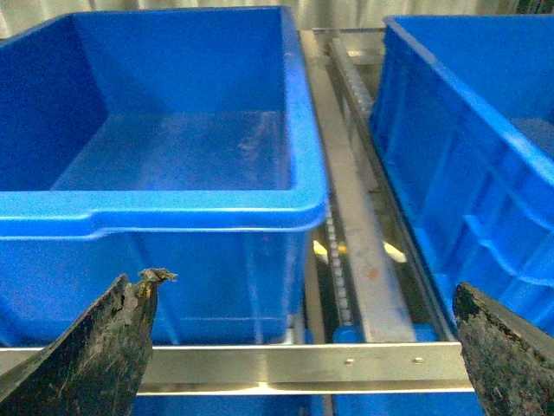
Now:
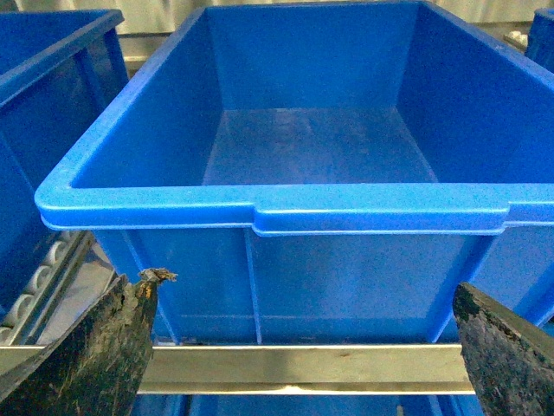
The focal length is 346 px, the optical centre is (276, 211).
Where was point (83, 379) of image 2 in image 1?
on the gripper
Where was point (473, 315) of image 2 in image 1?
on the gripper
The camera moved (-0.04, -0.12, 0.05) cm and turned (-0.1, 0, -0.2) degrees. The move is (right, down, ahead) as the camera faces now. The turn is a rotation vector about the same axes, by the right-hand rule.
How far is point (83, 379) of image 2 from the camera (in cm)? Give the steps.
Same point in image 1: it moves with the camera, so can't triangulate
Estimated depth ~ 6.8 cm
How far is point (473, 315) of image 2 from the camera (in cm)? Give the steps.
Same point in image 1: it moves with the camera, so can't triangulate
Estimated depth ~ 8.8 cm
